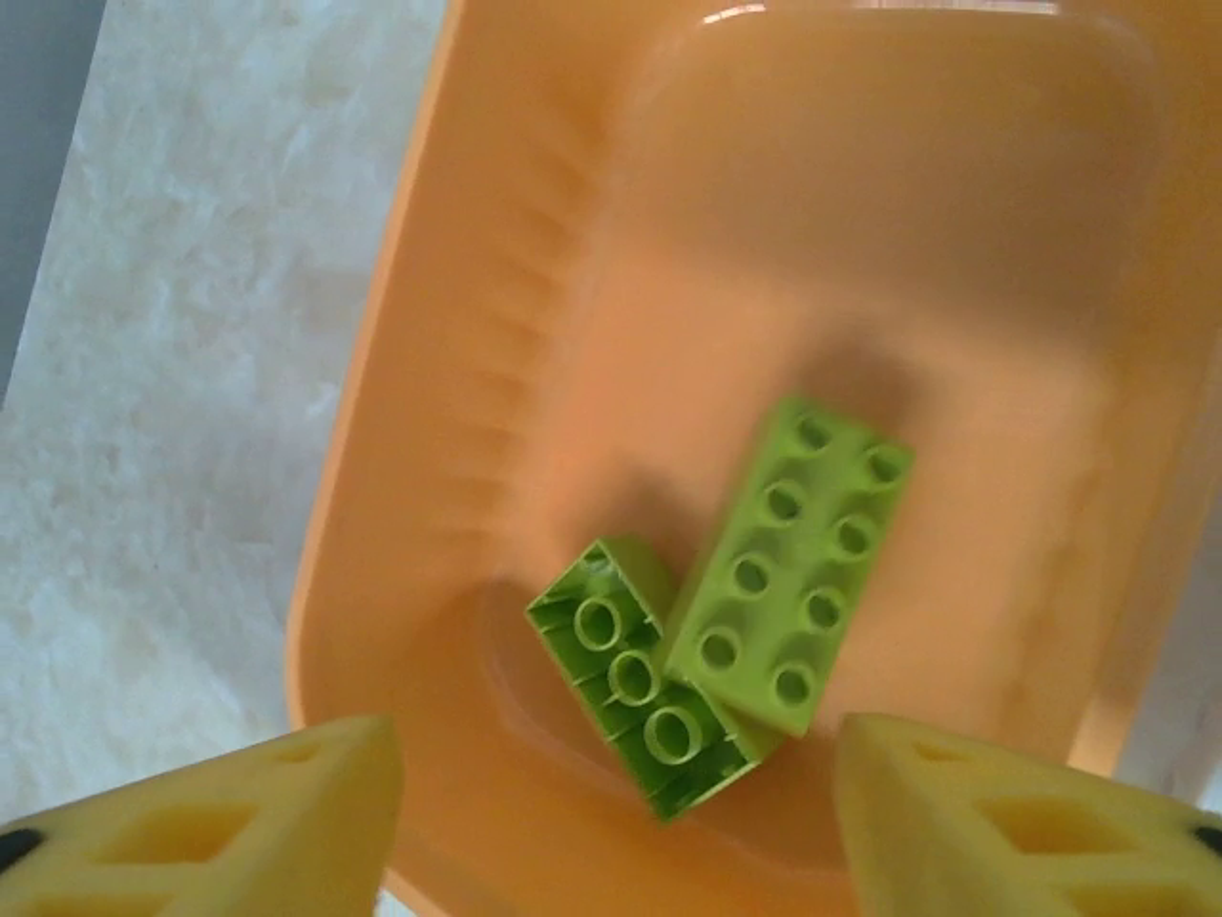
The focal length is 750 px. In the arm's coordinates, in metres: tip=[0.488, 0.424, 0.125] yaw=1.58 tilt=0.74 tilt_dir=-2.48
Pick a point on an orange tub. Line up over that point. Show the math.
Orange tub: pixel (936, 218)
Where the gripper would land: (781, 672)
Error right in the image: about 0.033 m
Error up in the image: about 0.104 m
Image right, in the arm's axes = (cos(yaw), sin(yaw)) = (cos(1.58), sin(1.58)) = (-0.009, 1.000)
Image up, in the arm's axes = (-sin(yaw), cos(yaw)) = (-1.000, -0.009)
Move = error right * image right + error up * image up = 0.033 * (-0.009, 1.000) + 0.104 * (-1.000, -0.009) = (-0.104, 0.032) m
Target = tip + move = (0.488, 0.424) + (-0.104, 0.032) = (0.384, 0.456) m
Length of the move = sqrt((-0.104)^2 + 0.032^2) = 0.109 m
Lined up already (within 0.02 m)? 0.109 >= 0.02, so no
